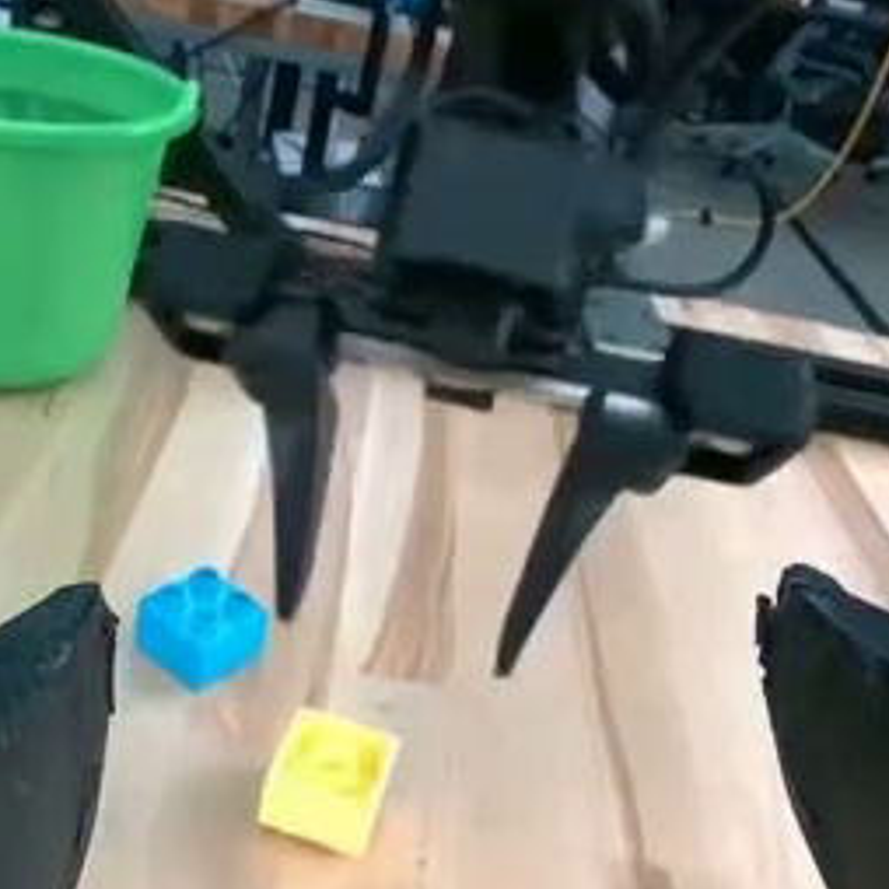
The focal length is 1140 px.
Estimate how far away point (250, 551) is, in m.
0.449
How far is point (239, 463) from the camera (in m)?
0.503
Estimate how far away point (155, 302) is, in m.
0.308
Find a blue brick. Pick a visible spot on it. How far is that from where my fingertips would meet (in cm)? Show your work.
Where the fingertips would meet: pixel (460, 644), depth ≈ 10.9 cm
Blue brick: pixel (204, 621), depth ≈ 37.5 cm
Forward = object depth - fingertip depth = 37.5 - 10.9 = 26.6 cm
Right of the fingertips ≈ -5.8 cm
Down from the fingertips ≈ 3.8 cm
Total distance = √(forward² + right² + down²) = √(26.6² + (-5.8)² + 3.8²) = 27.5 cm
